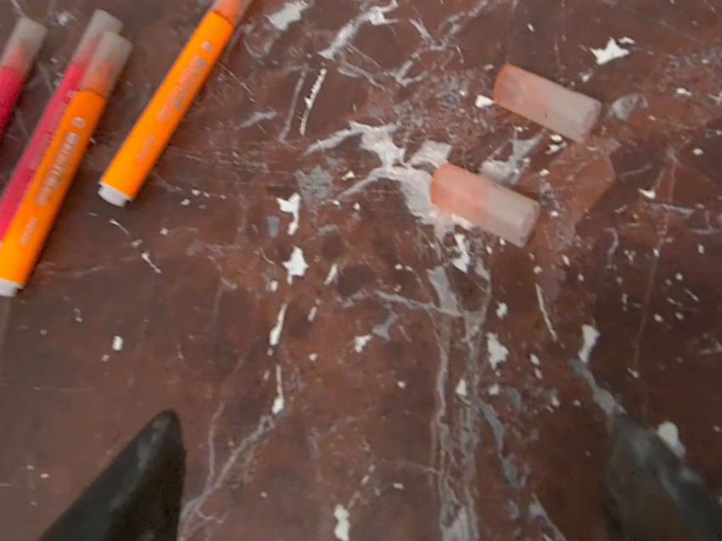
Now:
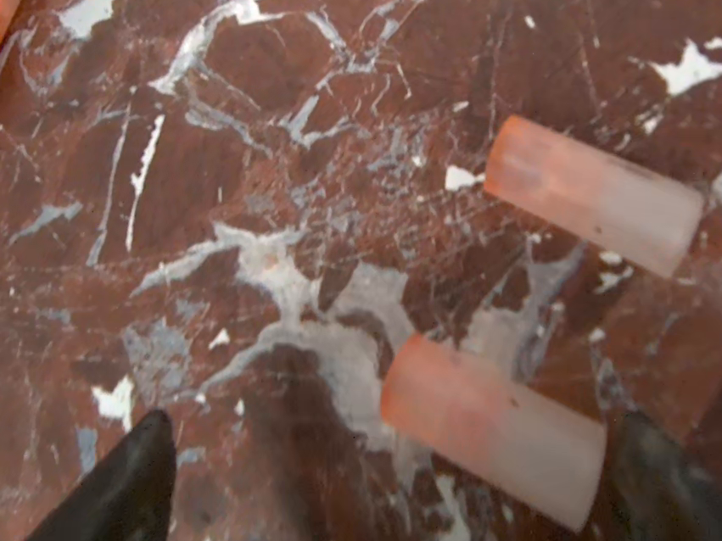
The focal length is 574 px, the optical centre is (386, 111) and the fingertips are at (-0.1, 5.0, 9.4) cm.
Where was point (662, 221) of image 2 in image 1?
[576, 110]
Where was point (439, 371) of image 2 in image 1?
[457, 179]
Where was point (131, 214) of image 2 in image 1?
[304, 116]
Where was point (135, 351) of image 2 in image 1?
[302, 181]
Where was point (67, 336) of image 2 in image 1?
[265, 174]
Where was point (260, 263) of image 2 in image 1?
[373, 140]
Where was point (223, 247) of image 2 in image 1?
[353, 133]
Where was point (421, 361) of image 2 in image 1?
[448, 174]
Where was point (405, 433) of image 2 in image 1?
[442, 215]
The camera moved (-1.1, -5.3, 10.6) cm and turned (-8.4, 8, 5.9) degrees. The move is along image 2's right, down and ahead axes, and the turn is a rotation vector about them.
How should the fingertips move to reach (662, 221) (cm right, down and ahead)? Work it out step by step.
Match in image 1: (576, 110)
Lens distortion: small
Without the rotation = (576, 110) rotated by (8.4, -8, -5.9) degrees = (487, 12)
Shift in y = 12 - 221 = -209 px
Pixels from centre = 12 - 111 = -99 px
Depth = (focal length * move down - pixels from centre * move ahead) / shift = (574 * (-5.3) - (-99) * 10.6) / (-209) = (-3042.2 - (-1049.4)) / (-209) = -1992.8 / (-209) = 9.5 cm
Right of the camera = (x - centre x) * depth / focal length = (662 - 386) * 9.5 / 574 = 4.6 cm
Down from the camera = (y - centre y) * depth / focal length = (221 - 111) * 9.5 / 574 = 1.8 cm
Offset = (right, down, depth) - fingertips = (4.6, 1.8, 9.5) - (-0.1, 5.0, 9.4) = (4.7, -3.2, 0.1) cm
Would the fingertips close on that exact spot? no
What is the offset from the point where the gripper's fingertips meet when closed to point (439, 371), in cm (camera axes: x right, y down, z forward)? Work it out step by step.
Match in image 1: (457, 179)
Lens distortion: small
Without the rotation = (457, 179) rotated by (8.4, -8, -5.9) degrees = (379, 91)
Shift in y = 91 - 371 = -280 px
Pixels from centre = 91 - 111 = -20 px
Depth = (focal length * move down - pixels from centre * move ahead) / shift = (574 * (-5.3) - (-20) * 10.6) / (-280) = (-3042.2 - (-212)) / (-280) = -2830.2 / (-280) = 10.1 cm
Right of the camera: about 1.0 cm
Down from the camera: about 4.3 cm
Offset = (right, down, depth) - fingertips = (1.0, 4.3, 10.1) - (-0.1, 5.0, 9.4) = (1.1, -0.7, 0.7) cm
Would the fingertips close on that exact spot? maybe
